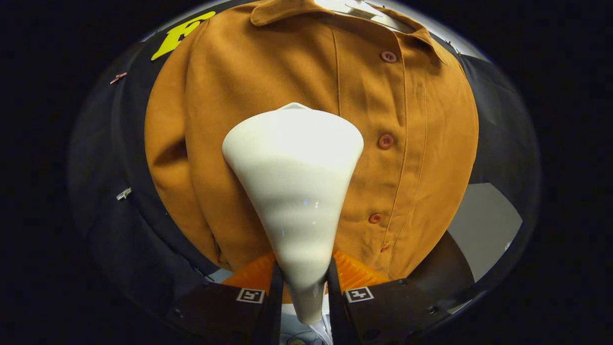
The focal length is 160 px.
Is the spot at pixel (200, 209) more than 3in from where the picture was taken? Yes.
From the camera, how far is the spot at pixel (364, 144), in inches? 5.2
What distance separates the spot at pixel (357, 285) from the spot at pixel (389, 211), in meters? 0.112
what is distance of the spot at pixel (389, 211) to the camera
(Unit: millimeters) 161
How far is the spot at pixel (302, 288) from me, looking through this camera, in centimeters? 9.4
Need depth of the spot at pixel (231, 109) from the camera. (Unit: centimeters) 10.2
